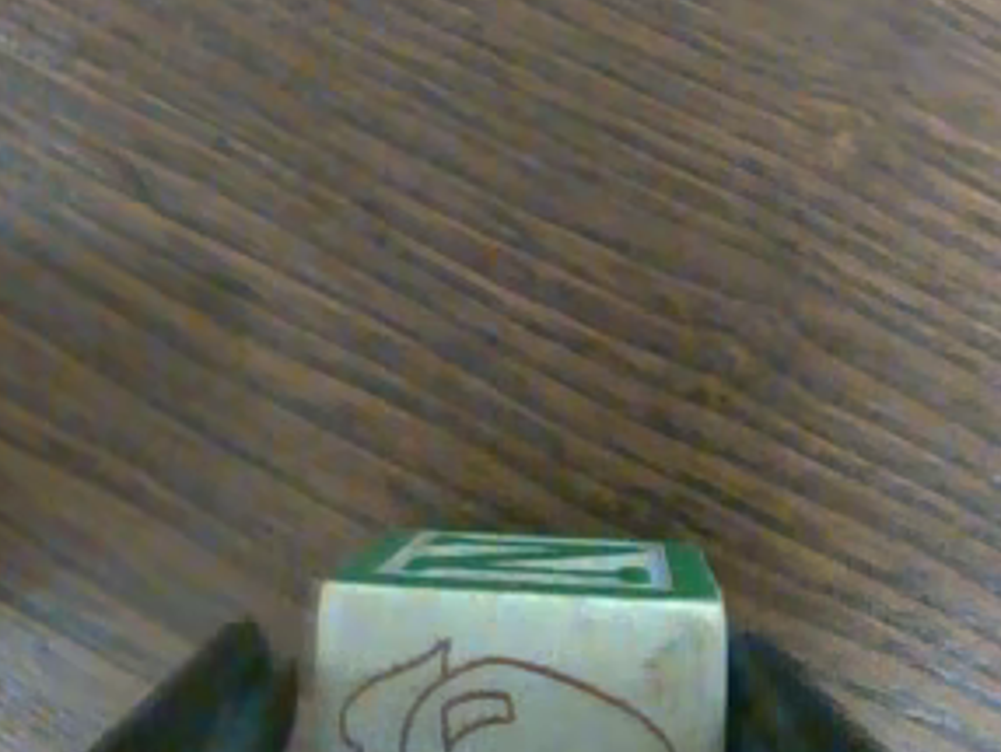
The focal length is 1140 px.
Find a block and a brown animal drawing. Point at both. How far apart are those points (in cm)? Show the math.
Block: at (516, 652), depth ≈ 8.0 cm
Brown animal drawing: at (453, 729), depth ≈ 8.0 cm
Offset in the image plane ≈ 0.7 cm
Depth offset = 8.0 - 8.0 = 0.0 cm
Straight-line distance = √(offset in the image plane² + depth offset²) = √(0.7² + 0.0²) = 0.7 cm
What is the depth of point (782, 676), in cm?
8.2
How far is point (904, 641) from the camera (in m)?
0.107
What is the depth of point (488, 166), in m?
0.115
